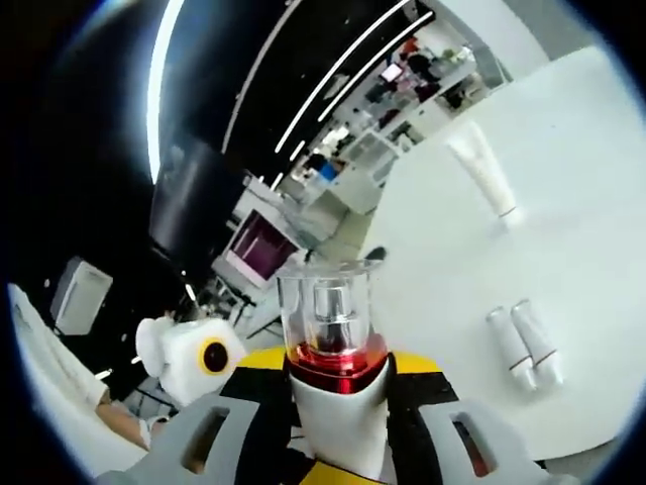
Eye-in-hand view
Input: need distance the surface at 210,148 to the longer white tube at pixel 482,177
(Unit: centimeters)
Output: 66.1
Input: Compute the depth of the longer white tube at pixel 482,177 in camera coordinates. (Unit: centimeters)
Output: 24.3
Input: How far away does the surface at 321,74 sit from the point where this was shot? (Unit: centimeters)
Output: 302.5
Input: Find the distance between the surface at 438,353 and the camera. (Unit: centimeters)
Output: 26.6
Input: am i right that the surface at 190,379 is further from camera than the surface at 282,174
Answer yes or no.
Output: no
